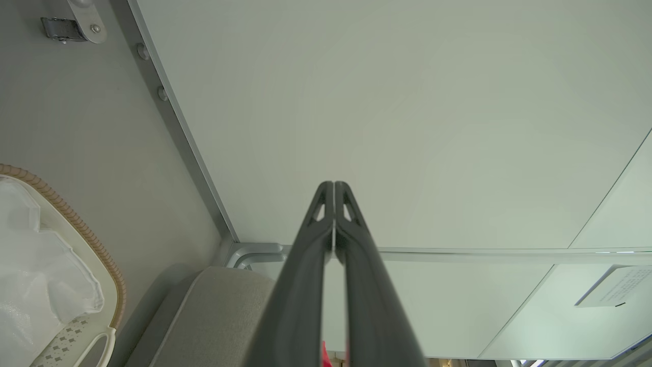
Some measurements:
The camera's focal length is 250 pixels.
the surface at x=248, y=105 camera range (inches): 23.1
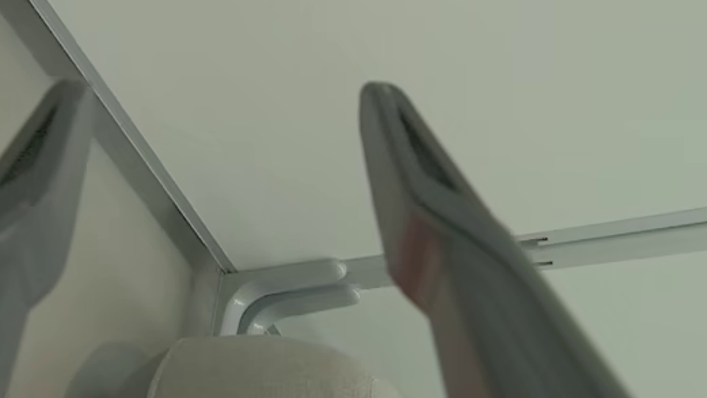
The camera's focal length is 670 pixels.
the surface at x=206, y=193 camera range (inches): 34.0
